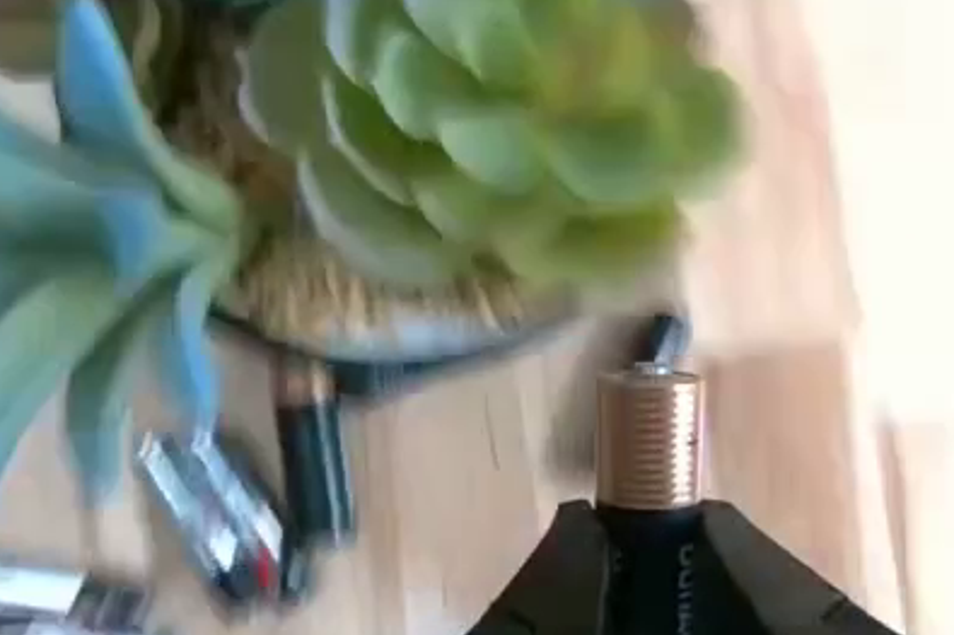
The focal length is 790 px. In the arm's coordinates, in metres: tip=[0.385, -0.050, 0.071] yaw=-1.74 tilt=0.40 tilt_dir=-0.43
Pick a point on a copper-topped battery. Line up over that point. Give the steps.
Copper-topped battery: at (650, 529)
Where the gripper would land: (578, 492)
Gap right in the picture ≈ -0.003 m
Gap up in the picture ≈ 0.004 m
Picture right, in the arm's axes = (cos(yaw), sin(yaw)) = (cos(-1.74), sin(-1.74)) = (-0.168, -0.986)
Picture up, in the arm's axes = (-sin(yaw), cos(yaw)) = (0.986, -0.168)
Move = gap right · picture right + gap up · picture up = -0.003 · (-0.168, -0.986) + 0.004 · (0.986, -0.168) = (0.004, 0.002) m
Goal = tip + move = (0.385, -0.050) + (0.004, 0.002) = (0.389, -0.048) m
Length of the move = √(0.004² + 0.002²) = 0.004 m
Already lined up (within 0.02 m)? 0.004 < 0.02, so yes
